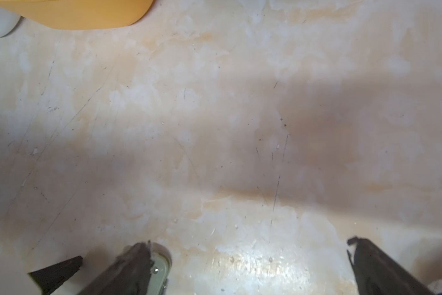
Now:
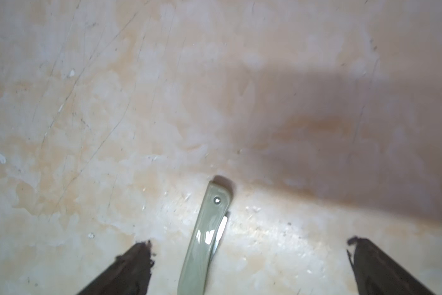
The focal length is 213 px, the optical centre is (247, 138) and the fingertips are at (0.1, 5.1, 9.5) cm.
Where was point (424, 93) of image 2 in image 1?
[329, 164]
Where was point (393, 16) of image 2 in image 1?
[297, 98]
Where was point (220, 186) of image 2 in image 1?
[159, 255]
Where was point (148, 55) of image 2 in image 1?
[99, 134]
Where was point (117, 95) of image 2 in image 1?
[72, 169]
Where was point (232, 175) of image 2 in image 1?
[170, 243]
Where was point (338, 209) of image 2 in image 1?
[264, 274]
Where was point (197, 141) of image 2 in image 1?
[139, 212]
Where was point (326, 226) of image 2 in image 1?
[255, 292]
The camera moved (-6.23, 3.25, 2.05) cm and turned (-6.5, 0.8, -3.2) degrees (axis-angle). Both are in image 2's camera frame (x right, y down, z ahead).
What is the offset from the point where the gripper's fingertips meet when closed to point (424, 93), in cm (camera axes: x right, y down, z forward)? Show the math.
Same point in image 1: (329, 164)
Lens distortion: small
With the camera's turn undone = (329, 164) rotated by (6.5, -0.8, 3.2) degrees = (324, 144)
Shift in x = 324 - 424 = -100 px
Pixels from centre = 324 - 247 = 77 px
Depth = (focal length × move right - pixels from centre × move ahead) / shift = (213 × (-6.23) - 77 × 2.05) / (-100) = (-1326.99 - 157.85) / (-100) = -1484.84 / (-100) = 14.8 cm
Right of the camera ≈ 12.3 cm
Down from the camera ≈ -2.9 cm
From the fingertips = (right, down, depth) - fingertips = (12.3, -2.9, 14.8) - (0.1, 5.1, 9.5) = (12.2, -8.0, 5.3) cm
Would closing now pinch that exact spot? no
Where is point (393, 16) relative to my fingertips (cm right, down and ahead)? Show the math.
Same point in image 1: (297, 98)
Lens distortion: small
With the camera's turn undone = (297, 98) rotated by (6.5, -0.8, 3.2) degrees = (298, 75)
Shift in x = 298 - 393 = -95 px
Pixels from centre = 298 - 247 = 51 px
Depth = (focal length × move right - pixels from centre × move ahead) / shift = (213 × (-6.23) - 51 × 2.05) / (-95) = (-1326.99 - 104.55) / (-95) = -1431.54 / (-95) = 15.1 cm
Right of the camera ≈ 10.4 cm
Down from the camera ≈ -8.1 cm
From the fingertips = (right, down, depth) - fingertips = (10.4, -8.1, 15.1) - (0.1, 5.1, 9.5) = (10.3, -13.2, 5.6) cm
Would closing now pinch that exact spot? no
